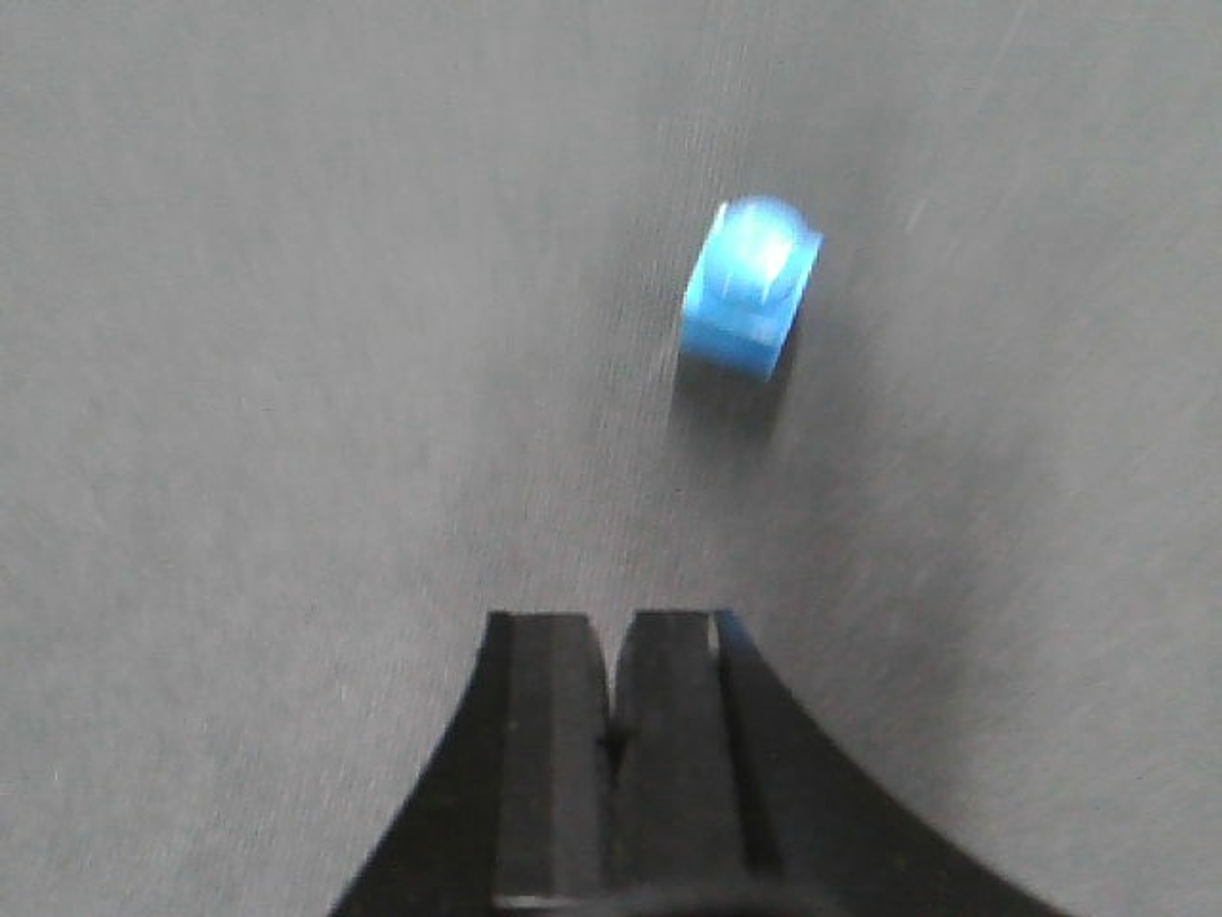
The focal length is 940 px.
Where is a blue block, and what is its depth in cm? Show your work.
Location: (753, 268)
Edges: (697, 264), (801, 301)
Size in the image = √((801 - 697)² + (301 - 264)²) = 110 px
True size ≈ 3.1 cm
Distance from the camera = focal length · true size / size in the image = 940 · 3.1 / 110 = 26.5 cm
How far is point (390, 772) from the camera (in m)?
0.280
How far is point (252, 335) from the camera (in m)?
0.318
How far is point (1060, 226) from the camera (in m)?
0.301
